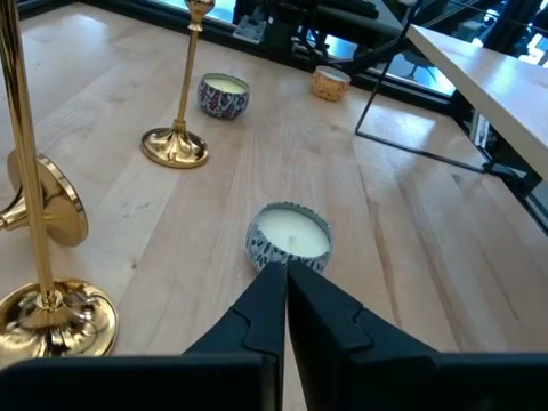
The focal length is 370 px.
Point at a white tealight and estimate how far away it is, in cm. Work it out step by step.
Location: (293, 233)
Edge pixels: (259, 216), (329, 251)
Apparent size = √((329 - 259)² + (251 - 216)²) = 78 px
Real size ≈ 5.6 cm
Distance = focal length · real size / apparent size = 370 · 5.6 / 78 = 26.6 cm
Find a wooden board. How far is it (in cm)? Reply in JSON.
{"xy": [448, 262], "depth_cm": 34.1}
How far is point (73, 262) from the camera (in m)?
0.238
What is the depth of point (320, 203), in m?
0.360
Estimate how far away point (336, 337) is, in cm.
6.3
